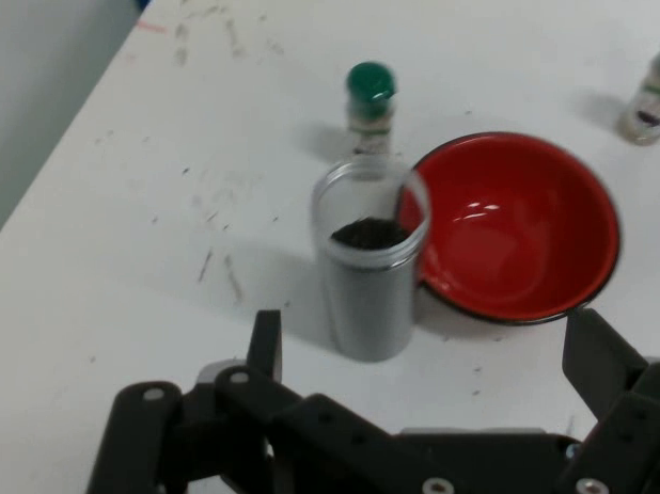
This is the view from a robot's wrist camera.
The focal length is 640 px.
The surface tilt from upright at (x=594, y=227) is 26°.
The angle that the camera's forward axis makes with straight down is 27°.
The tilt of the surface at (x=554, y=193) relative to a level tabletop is 61°.
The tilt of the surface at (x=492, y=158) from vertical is 29°.
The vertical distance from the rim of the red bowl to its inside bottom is 57 mm.
